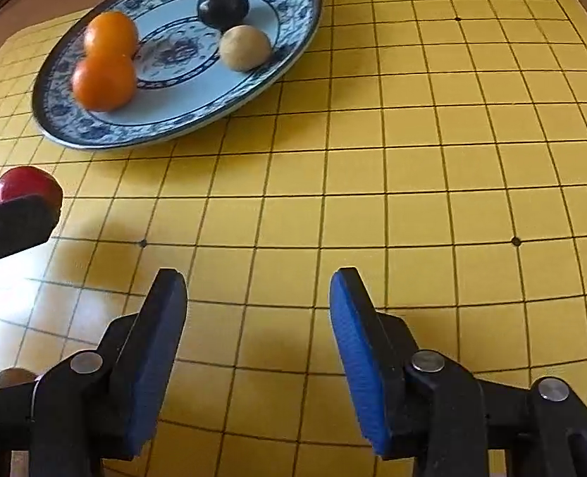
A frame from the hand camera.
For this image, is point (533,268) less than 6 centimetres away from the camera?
No.
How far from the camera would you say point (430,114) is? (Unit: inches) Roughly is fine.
7 inches.
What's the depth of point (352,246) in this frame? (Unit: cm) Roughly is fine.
15 centimetres.
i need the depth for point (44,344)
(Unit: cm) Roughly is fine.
15 centimetres.
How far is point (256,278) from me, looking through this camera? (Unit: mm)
152 millimetres.
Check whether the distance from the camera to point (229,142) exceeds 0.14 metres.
Yes.
